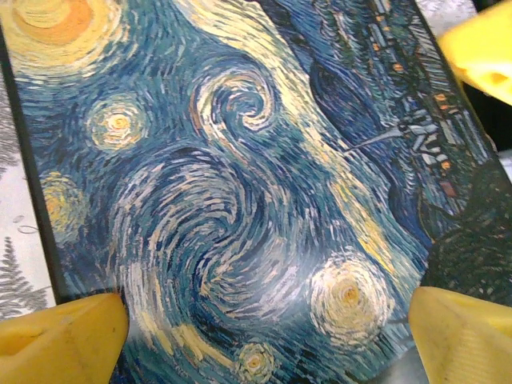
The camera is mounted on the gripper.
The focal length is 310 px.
Q: how to center the jaws on the painted starry-night box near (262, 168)? left or right, up or down, how much
A. 1 millimeter left and 31 millimeters down
B. 1 millimeter left and 31 millimeters up
A: B
Q: how far is the painted starry-night box in front of gripper along the direction its pointing
A. 35 millimeters
B. 76 millimeters
A: A
